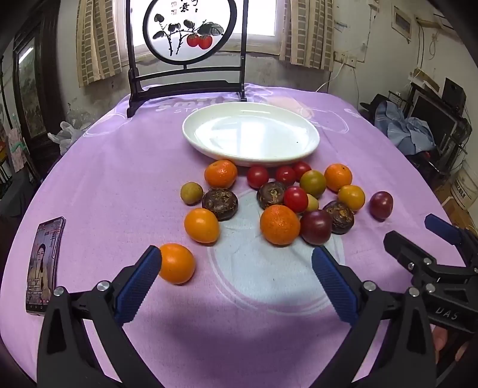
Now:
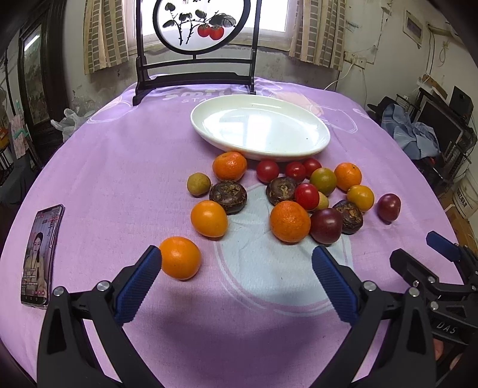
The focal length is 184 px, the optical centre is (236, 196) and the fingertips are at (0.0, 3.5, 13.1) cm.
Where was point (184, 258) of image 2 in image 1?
[178, 263]
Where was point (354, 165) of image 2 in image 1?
[344, 166]
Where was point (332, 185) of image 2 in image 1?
[322, 187]
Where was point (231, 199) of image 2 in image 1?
[222, 206]
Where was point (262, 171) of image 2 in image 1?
[252, 177]
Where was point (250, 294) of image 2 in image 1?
[243, 295]
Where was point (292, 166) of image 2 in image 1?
[282, 170]
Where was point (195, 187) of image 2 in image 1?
[188, 195]
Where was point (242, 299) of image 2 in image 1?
[236, 301]
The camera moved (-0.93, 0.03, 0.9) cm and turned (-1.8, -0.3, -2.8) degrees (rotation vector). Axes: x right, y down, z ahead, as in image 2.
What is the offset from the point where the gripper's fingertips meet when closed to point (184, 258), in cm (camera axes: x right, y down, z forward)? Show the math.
Match in image 1: (178, 263)
Lens distortion: small
Without the rotation = (178, 263) rotated by (1.8, 0.3, 2.8) degrees = (177, 254)
Disparity in x = 177 − 184 = -7 px, too small to triangulate
Estimated depth ≈ 13.8 cm
Right of the camera ≈ -4.2 cm
Down from the camera ≈ 5.0 cm
Offset = (right, down, depth) − fingertips = (-4.2, 5.0, 13.8) − (0.0, 3.5, 13.1) = (-4.2, 1.5, 0.7) cm
Between the fingers? maybe
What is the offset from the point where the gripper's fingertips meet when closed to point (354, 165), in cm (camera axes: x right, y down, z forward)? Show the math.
Match in image 1: (344, 166)
Lens distortion: too large to triangulate
Estimated depth ≈ 23.1 cm
Right of the camera ≈ 17.7 cm
Down from the camera ≈ -4.6 cm
Offset = (right, down, depth) − fingertips = (17.7, -4.6, 23.1) − (0.0, 3.5, 13.1) = (17.7, -8.1, 10.0) cm
Between the fingers? no
